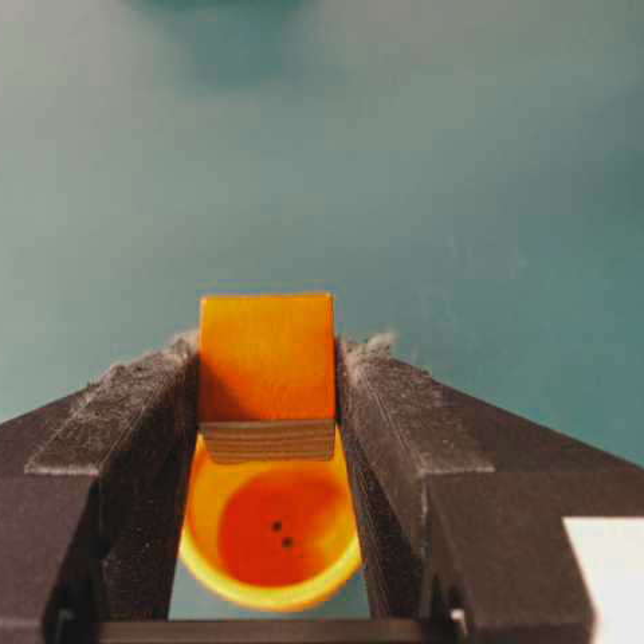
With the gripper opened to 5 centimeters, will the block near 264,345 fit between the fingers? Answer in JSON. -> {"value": true}
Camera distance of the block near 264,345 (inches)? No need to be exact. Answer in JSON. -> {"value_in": 6}
